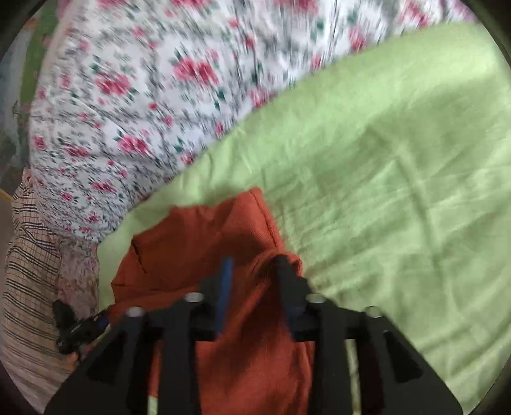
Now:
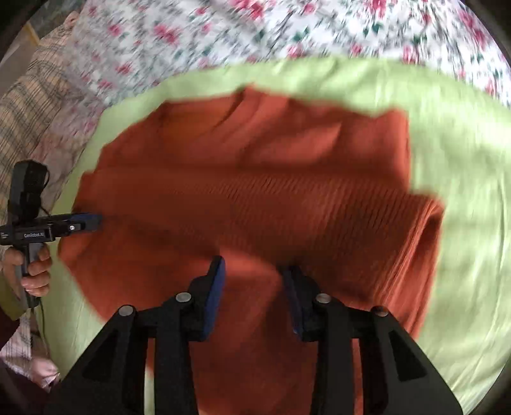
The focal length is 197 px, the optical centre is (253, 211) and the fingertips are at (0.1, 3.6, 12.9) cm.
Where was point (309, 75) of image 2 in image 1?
[200, 180]
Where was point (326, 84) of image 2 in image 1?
[212, 180]
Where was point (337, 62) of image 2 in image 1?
[210, 155]
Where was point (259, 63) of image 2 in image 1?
[171, 183]
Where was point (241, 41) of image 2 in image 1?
[150, 171]
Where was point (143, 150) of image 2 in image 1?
[138, 277]
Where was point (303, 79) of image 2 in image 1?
[199, 184]
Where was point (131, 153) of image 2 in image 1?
[133, 280]
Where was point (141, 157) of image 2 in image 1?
[139, 283]
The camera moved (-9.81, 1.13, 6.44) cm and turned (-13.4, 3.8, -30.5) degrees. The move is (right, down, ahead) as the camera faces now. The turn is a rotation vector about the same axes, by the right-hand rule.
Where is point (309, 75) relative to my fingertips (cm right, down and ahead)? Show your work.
Same point in image 1: (200, 180)
Lens distortion: too large to triangulate
Depth ≈ 16.5 cm
Right of the camera ≈ 5.8 cm
Down from the camera ≈ -14.2 cm
Offset = (right, down, depth) - fingertips = (5.8, -14.2, 16.5) - (0.1, 3.6, 12.9) = (5.7, -17.8, 3.6) cm
Would closing now pinch that exact spot? no
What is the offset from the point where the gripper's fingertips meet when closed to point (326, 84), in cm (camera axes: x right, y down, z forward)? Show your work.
Same point in image 1: (212, 180)
Lens distortion: too large to triangulate
Depth ≈ 15.8 cm
Right of the camera ≈ 7.2 cm
Down from the camera ≈ -12.7 cm
Offset = (right, down, depth) - fingertips = (7.2, -12.7, 15.8) - (0.1, 3.6, 12.9) = (7.1, -16.3, 2.9) cm
Would closing now pinch that exact spot? no
